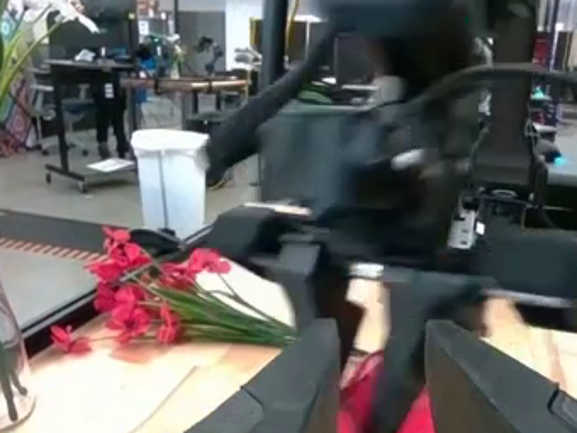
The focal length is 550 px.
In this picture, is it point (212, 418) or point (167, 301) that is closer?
point (212, 418)

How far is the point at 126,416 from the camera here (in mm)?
370

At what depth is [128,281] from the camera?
1.661 ft

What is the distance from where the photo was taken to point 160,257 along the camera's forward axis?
62.7cm

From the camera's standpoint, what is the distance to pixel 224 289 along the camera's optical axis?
57.0 centimetres

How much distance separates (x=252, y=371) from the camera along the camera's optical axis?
0.427 metres

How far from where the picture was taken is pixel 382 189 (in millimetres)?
206

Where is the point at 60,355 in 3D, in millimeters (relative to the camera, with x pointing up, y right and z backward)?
(-111, -180, -445)

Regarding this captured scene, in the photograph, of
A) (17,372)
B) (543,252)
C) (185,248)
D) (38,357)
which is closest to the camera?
(543,252)

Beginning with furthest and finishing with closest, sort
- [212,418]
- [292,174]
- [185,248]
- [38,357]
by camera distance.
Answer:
[185,248] → [38,357] → [292,174] → [212,418]

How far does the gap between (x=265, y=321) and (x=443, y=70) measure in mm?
312

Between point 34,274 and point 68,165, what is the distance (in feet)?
6.921

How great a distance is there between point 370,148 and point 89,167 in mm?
4708

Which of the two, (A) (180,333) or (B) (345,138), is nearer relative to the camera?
(B) (345,138)

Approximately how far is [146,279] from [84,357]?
0.298ft

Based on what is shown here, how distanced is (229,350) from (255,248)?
208mm

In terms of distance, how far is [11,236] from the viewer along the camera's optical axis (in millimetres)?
3306

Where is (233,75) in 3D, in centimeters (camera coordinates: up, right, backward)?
(124.9, -47.9, -502.5)

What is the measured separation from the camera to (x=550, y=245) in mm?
190

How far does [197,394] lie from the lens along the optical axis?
397mm

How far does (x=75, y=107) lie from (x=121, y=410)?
488.2cm

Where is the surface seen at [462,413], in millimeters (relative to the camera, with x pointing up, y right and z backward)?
(-30, 26, -80)

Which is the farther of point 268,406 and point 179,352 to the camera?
point 179,352
